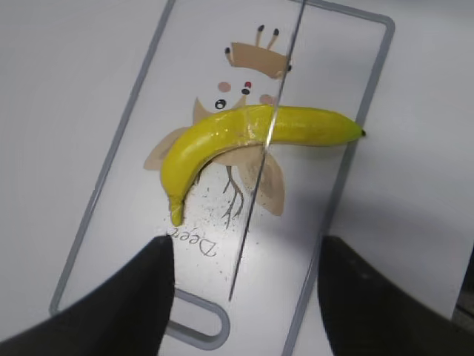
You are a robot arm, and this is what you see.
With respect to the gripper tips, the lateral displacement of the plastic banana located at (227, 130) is 1.2 cm left.
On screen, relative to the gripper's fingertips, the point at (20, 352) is lower.
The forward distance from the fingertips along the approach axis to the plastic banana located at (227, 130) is 19.0 cm.
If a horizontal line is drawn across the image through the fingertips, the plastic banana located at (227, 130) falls above it.
